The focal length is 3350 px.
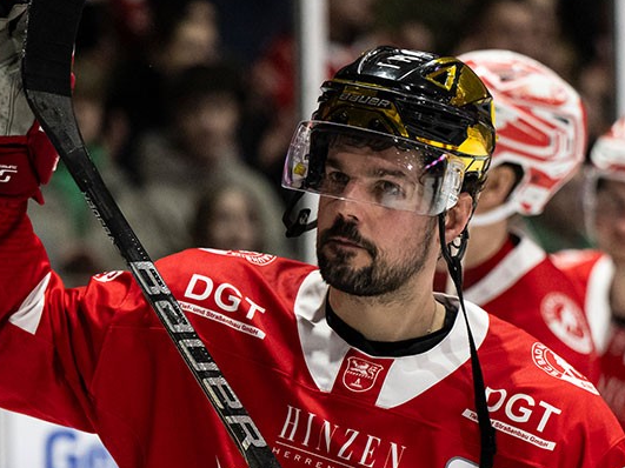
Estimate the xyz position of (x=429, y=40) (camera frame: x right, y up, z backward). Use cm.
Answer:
(37, 62, -1065)

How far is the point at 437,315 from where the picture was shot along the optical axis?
4283 millimetres

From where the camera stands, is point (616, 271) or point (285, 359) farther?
point (616, 271)

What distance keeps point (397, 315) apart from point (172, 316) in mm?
432

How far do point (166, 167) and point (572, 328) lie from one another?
4730 millimetres

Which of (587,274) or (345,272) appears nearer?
(345,272)

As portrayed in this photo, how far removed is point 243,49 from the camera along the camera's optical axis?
10266mm

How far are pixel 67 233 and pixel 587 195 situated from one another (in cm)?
254

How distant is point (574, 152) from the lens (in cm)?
575

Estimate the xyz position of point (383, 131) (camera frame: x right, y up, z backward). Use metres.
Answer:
(0.09, 0.13, -4.08)

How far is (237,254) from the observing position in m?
4.36

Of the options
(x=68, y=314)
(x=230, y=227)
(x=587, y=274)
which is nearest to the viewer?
(x=68, y=314)

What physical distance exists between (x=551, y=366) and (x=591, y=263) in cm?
293

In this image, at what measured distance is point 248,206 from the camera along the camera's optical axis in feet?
33.0

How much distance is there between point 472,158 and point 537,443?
1.38 feet

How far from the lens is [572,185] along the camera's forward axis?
10.8m

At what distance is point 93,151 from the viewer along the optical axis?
9.76m

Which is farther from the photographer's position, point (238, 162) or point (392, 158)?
point (238, 162)

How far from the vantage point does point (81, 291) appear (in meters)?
4.17

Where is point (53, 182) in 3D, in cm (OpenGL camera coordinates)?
(-73, 15, -953)

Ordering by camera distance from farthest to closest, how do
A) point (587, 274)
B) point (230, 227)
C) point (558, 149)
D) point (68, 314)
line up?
point (230, 227)
point (587, 274)
point (558, 149)
point (68, 314)

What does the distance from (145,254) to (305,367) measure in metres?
0.31

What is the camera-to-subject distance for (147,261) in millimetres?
3914
